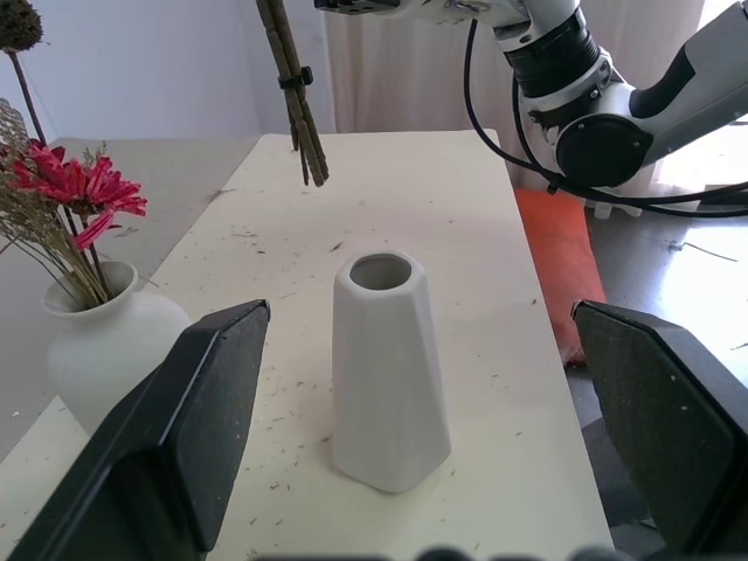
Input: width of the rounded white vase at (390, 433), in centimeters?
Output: 5.5 centimeters
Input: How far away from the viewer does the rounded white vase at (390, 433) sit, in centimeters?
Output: 24.5 centimeters
